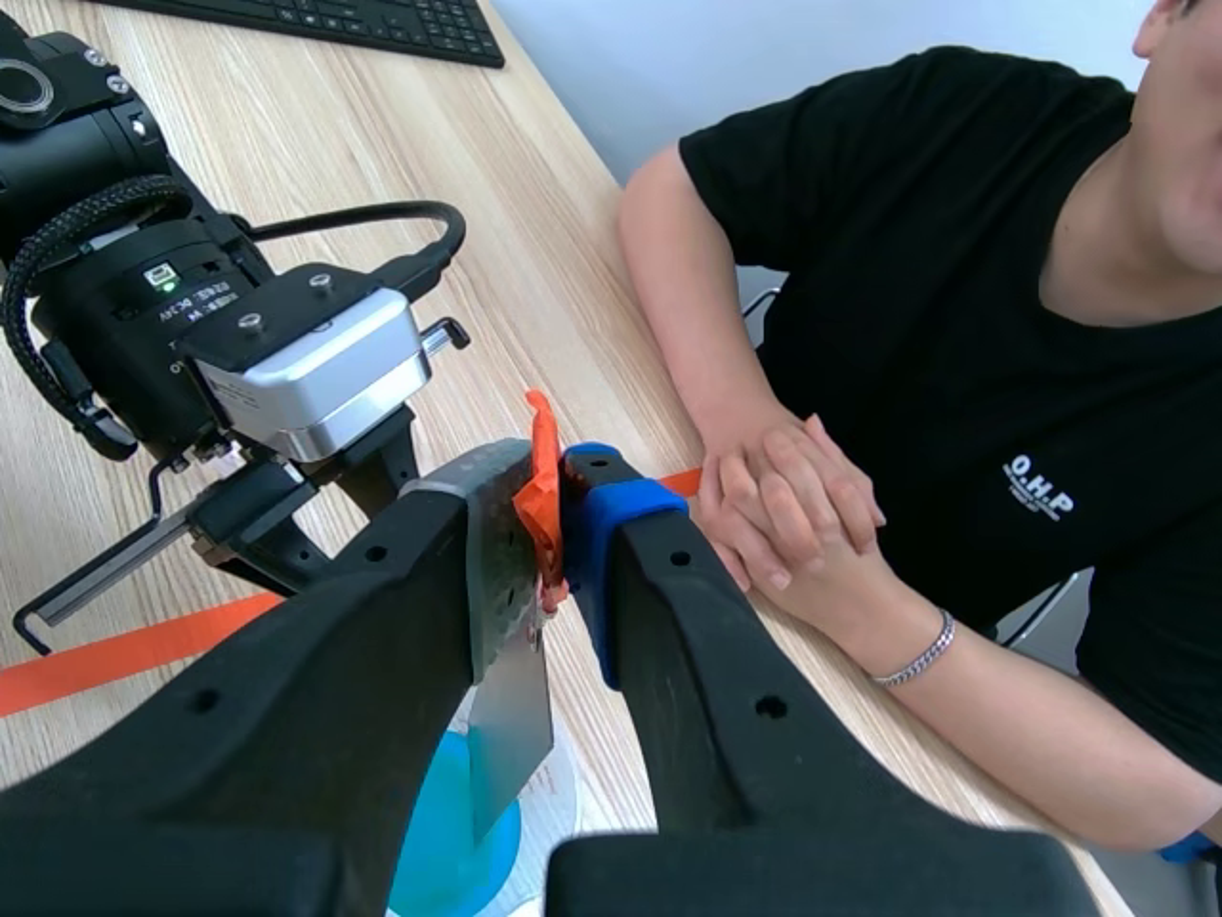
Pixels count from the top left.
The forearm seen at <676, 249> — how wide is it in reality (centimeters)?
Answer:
7.9 cm
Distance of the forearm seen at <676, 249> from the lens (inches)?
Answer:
23.9 in
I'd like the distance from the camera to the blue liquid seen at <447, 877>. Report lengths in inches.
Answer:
12.5 in
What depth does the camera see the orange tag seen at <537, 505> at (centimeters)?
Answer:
11.0 cm
